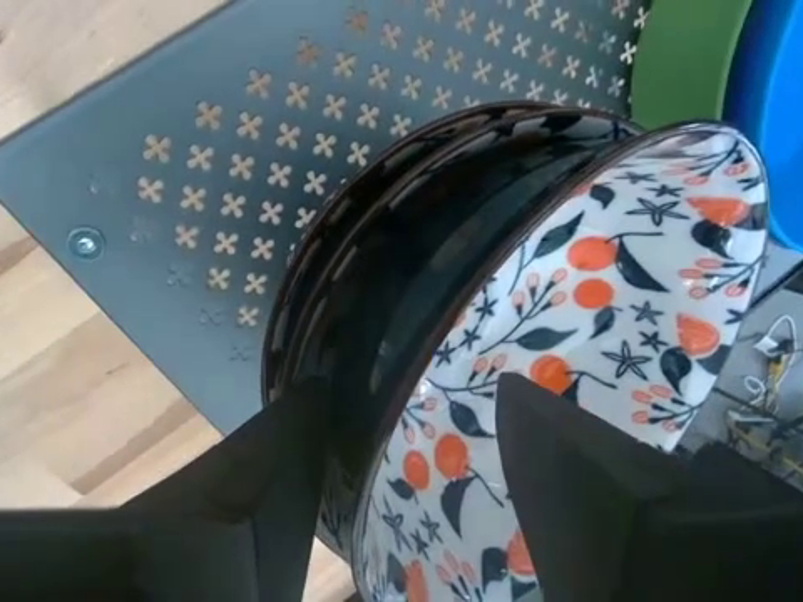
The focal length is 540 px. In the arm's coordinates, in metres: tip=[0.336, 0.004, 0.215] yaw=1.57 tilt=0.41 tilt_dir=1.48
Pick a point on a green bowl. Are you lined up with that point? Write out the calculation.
Green bowl: pixel (693, 27)
Going straight down, the gripper lands at: (222, 192)
Error right in the image ≈ 0.109 m
Error up in the image ≈ 0.074 m
Image right, in the arm's axes = (cos(yaw), sin(yaw)) = (cos(1.57), sin(1.57)) = (0.001, 1.000)
Image up, in the arm's axes = (-sin(yaw), cos(yaw)) = (-1.000, 0.001)
Move = error right * image right + error up * image up = 0.109 * (0.001, 1.000) + 0.074 * (-1.000, 0.001) = (-0.074, 0.109) m
Target = tip + move = (0.336, 0.004) + (-0.074, 0.109) = (0.262, 0.113) m
Distance to move = sqrt((-0.074)^2 + 0.109^2) = 0.132 m
Lined up (within 0.02 m)? 0.132 >= 0.02, so no
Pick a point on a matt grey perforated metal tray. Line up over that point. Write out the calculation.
Matt grey perforated metal tray: pixel (169, 178)
Going straight down, the gripper lands at: (222, 192)
Error right in the image ≈ -0.037 m
Error up in the image ≈ 0.034 m
Image right, in the arm's axes = (cos(yaw), sin(yaw)) = (cos(1.57), sin(1.57)) = (0.001, 1.000)
Image up, in the arm's axes = (-sin(yaw), cos(yaw)) = (-1.000, 0.001)
Move = error right * image right + error up * image up = -0.037 * (0.001, 1.000) + 0.034 * (-1.000, 0.001) = (-0.034, -0.037) m
Target = tip + move = (0.336, 0.004) + (-0.034, -0.037) = (0.302, -0.033) m
Distance to move = sqrt((-0.034)^2 + (-0.037)^2) = 0.050 m
Lined up before moving (within 0.02 m)? 0.050 >= 0.02, so no
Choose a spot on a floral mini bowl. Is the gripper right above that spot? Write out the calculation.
Floral mini bowl: pixel (599, 306)
Going straight down, the gripper lands at: (222, 192)
Error right in the image ≈ 0.072 m
Error up in the image ≈ -0.001 m
Image right, in the arm's axes = (cos(yaw), sin(yaw)) = (cos(1.57), sin(1.57)) = (0.001, 1.000)
Image up, in the arm's axes = (-sin(yaw), cos(yaw)) = (-1.000, 0.001)
Move = error right * image right + error up * image up = 0.072 * (0.001, 1.000) + (-0.001) * (-1.000, 0.001) = (0.001, 0.072) m
Target = tip + move = (0.336, 0.004) + (0.001, 0.072) = (0.337, 0.076) m
Distance to move = sqrt(0.001^2 + 0.072^2) = 0.072 m
Lined up (within 0.02 m)? 0.072 >= 0.02, so no
